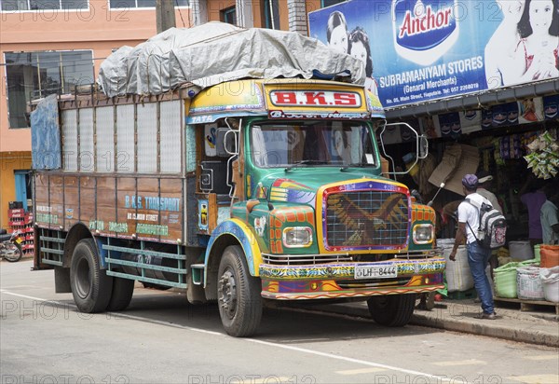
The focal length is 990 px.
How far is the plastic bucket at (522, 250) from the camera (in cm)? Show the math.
Opposite edges: (508, 250), (533, 250)
Real span: about 34.8 cm
Span in pixels = 533 - 508 = 25 px
Depth = focal length * real span / span in pixels = 990 * 34.8 / 25 = 1378.1 cm
